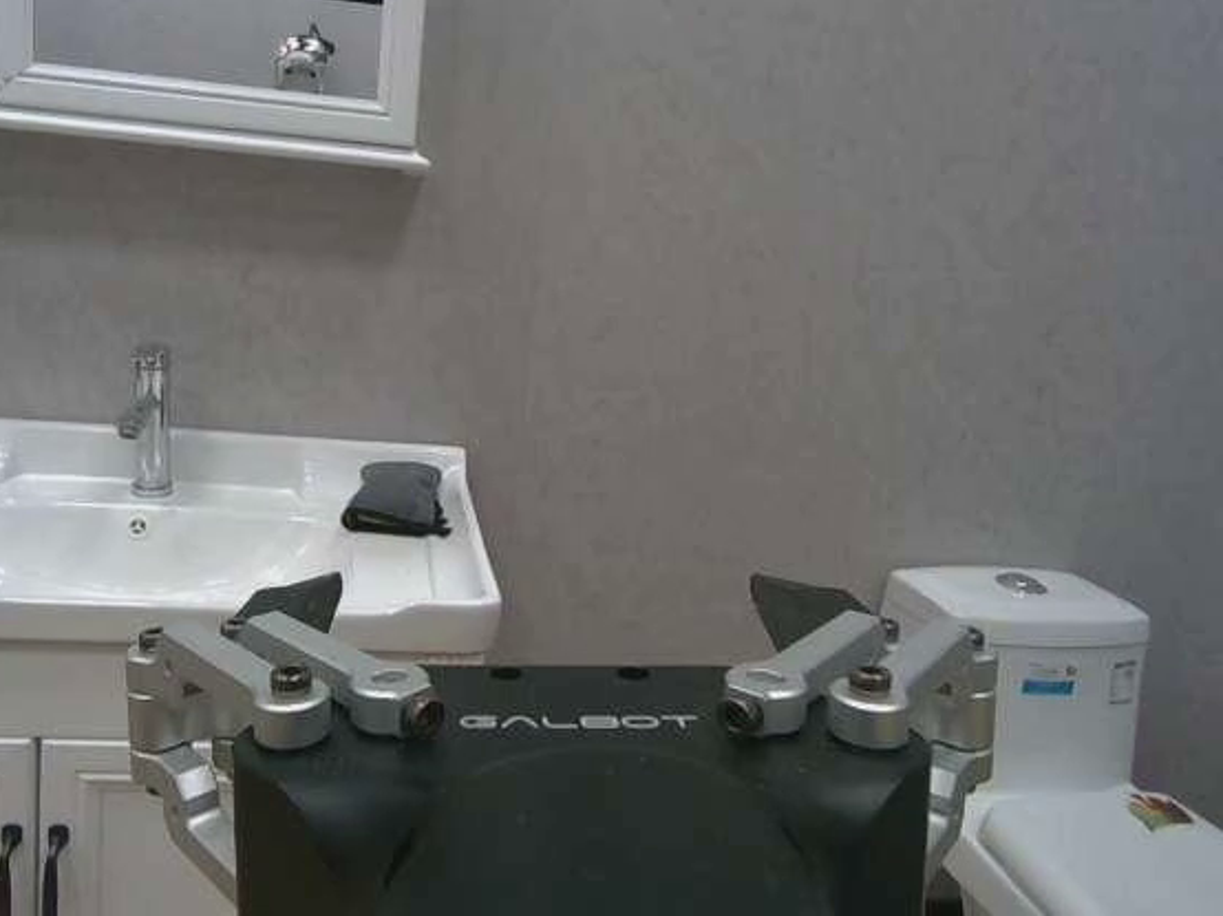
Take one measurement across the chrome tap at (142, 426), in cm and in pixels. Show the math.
Real size ≈ 19.0 cm
Edge pixels: (141, 345), (144, 495)
Size in the image = √((144 − 141)² + (495 − 345)²) = 150 px
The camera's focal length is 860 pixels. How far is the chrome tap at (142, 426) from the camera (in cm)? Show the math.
Depth = focal length × real size ÷ size in the image = 860 × 19.0 ÷ 150 = 108.9 cm
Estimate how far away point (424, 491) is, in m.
1.056
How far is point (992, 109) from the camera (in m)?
1.188
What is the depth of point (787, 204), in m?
1.181
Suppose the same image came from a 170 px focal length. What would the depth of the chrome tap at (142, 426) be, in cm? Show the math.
Depth = focal length × real size ÷ size in the image = 170 × 19.0 ÷ 150 = 21.5 cm
